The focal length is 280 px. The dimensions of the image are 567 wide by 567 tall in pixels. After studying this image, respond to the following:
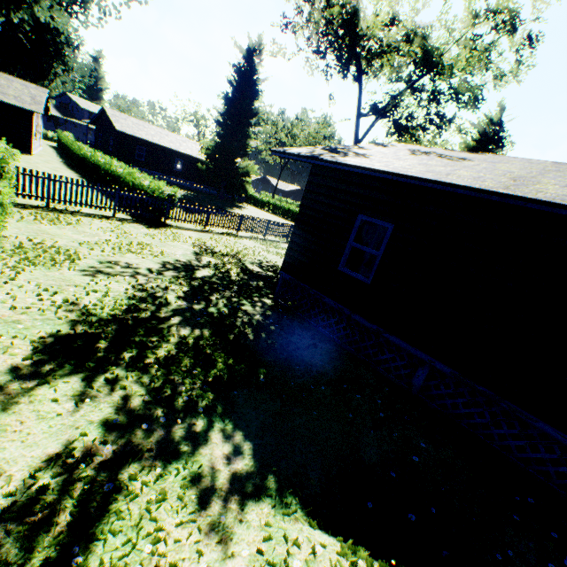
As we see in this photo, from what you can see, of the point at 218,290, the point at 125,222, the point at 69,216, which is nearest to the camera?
the point at 218,290

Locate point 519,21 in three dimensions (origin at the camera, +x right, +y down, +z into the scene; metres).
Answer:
(14.14, -15.68, 16.98)

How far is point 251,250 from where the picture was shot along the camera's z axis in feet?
52.4

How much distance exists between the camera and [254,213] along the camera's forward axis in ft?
119

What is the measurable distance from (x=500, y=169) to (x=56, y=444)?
31.5 feet

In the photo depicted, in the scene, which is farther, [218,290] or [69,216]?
[69,216]

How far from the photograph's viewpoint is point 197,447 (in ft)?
12.5

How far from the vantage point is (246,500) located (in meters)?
3.37

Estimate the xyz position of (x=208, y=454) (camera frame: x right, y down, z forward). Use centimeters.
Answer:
(-100, 227, 377)

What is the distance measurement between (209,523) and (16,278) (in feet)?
21.3

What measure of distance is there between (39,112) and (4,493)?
101ft

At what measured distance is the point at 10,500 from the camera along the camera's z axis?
271cm

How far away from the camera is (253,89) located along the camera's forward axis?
36.7 m

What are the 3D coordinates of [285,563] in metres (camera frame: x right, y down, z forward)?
(0.02, 2.44, 2.46)

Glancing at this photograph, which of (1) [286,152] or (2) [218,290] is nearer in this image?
(1) [286,152]

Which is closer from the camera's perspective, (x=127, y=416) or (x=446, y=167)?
(x=127, y=416)

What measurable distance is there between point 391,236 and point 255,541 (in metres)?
6.28

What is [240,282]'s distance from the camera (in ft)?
34.4

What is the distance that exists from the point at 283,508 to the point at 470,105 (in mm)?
22835

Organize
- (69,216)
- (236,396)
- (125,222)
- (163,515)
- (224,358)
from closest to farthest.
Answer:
(163,515), (236,396), (224,358), (69,216), (125,222)

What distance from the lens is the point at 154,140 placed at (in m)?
35.5

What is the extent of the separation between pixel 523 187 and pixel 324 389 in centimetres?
515

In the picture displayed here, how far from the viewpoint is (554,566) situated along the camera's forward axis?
3703mm
